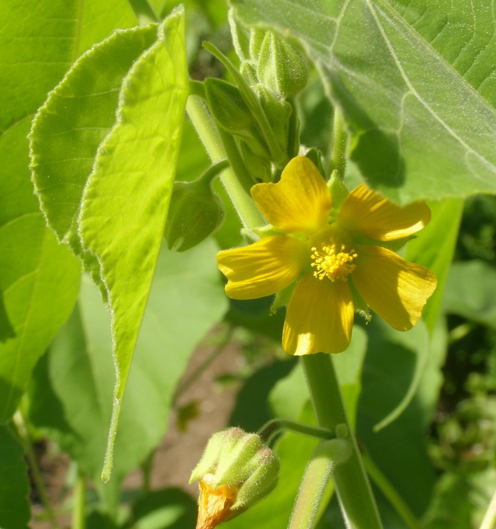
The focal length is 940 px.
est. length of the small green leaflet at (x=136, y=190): 0.04 m.
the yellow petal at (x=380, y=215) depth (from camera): 0.11 m.
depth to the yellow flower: 0.11 m.
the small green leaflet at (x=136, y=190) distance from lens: 0.09 m.
